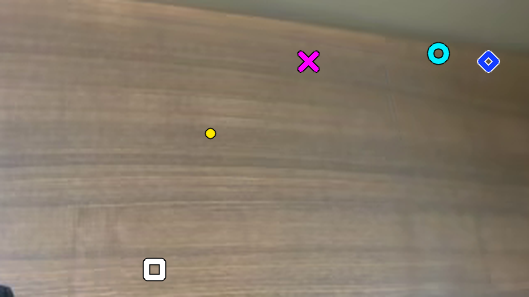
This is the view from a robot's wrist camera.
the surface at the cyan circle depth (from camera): 81.3 centimetres
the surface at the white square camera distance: 53.2 centimetres
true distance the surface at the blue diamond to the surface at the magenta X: 32.3 centimetres
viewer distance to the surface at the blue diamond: 84.2 centimetres
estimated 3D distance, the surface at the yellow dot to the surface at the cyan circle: 40.2 centimetres
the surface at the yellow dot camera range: 62.4 centimetres
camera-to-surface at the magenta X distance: 72.3 centimetres
